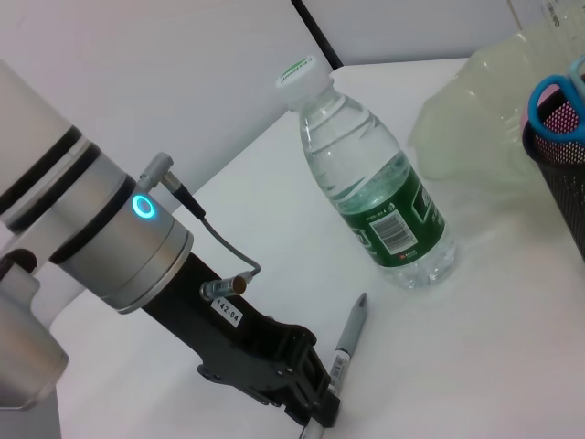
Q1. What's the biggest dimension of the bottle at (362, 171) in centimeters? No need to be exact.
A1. 18

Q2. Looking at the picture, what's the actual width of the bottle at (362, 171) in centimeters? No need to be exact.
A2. 6

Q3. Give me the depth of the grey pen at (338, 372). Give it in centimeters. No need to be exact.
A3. 37

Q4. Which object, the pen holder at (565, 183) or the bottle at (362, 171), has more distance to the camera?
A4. bottle

